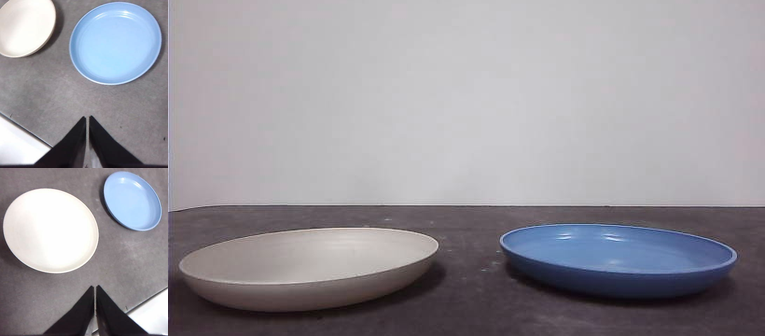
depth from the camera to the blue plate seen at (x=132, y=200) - 0.491 meters
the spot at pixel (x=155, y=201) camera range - 0.505 meters
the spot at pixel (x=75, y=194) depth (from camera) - 0.435 meters
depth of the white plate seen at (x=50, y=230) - 0.375 meters
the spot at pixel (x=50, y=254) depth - 0.355 meters
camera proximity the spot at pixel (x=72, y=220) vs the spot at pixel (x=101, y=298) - the spot at pixel (x=101, y=298)
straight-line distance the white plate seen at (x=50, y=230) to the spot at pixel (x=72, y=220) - 0.063 meters
